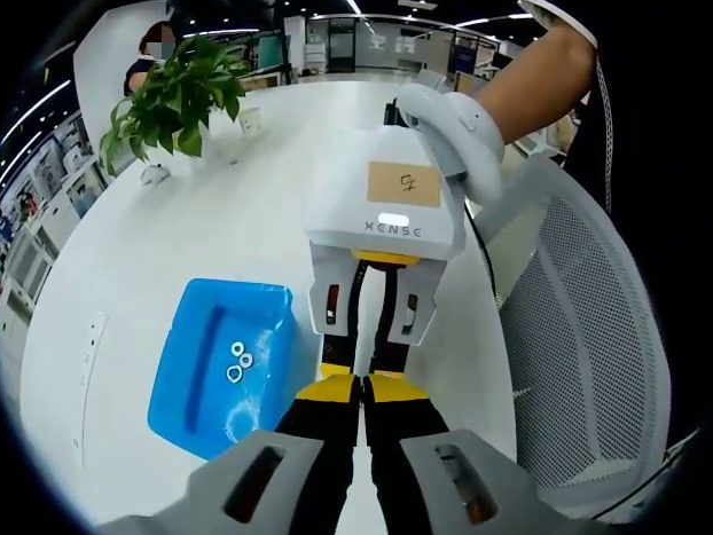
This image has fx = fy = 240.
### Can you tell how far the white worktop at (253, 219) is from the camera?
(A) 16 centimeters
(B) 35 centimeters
B

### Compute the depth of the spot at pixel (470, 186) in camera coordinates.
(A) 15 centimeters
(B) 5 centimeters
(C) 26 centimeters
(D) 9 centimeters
D

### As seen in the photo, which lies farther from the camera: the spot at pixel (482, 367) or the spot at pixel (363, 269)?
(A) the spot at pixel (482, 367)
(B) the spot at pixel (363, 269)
A

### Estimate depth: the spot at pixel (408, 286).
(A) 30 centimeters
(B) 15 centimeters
B

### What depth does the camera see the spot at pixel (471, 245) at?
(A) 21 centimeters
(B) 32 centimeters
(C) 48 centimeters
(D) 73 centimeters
B

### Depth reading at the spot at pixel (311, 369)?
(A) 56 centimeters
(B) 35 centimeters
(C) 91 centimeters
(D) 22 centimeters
D

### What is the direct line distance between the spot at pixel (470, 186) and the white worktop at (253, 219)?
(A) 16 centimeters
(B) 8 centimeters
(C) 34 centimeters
C

